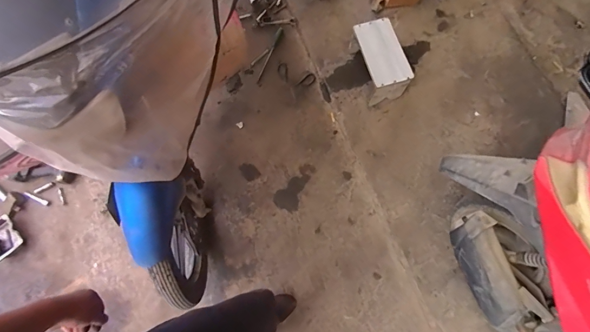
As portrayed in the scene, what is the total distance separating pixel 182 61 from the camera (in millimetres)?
665

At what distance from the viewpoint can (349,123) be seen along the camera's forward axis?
5.265 feet

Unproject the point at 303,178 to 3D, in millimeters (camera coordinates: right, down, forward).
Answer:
(38, 56, 1544)

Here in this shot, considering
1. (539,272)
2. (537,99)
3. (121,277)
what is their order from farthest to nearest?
(537,99)
(121,277)
(539,272)

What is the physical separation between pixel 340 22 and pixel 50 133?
1486mm

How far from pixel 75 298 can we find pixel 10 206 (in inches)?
44.81

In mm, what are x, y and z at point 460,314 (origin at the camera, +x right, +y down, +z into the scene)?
(655, 588, 1410)

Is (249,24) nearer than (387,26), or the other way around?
(387,26)

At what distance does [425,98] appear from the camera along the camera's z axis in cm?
162.2

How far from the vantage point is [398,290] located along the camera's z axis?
4.666 ft

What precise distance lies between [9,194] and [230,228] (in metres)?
0.950

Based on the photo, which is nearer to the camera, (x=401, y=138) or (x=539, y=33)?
(x=401, y=138)

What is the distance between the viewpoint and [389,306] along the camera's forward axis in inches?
55.79

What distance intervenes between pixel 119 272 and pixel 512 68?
6.503 feet

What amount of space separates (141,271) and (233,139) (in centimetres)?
67.8

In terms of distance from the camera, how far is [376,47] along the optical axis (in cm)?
148.1

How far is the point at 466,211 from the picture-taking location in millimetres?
1255

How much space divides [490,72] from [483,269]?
103.1cm

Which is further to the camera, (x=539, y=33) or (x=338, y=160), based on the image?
(x=539, y=33)

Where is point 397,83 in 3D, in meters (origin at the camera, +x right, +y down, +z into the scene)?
(0.421, -0.341, 1.450)

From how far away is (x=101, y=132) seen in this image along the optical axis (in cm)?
61.8

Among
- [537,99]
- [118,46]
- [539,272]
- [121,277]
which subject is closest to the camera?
[118,46]

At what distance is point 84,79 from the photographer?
0.522 meters
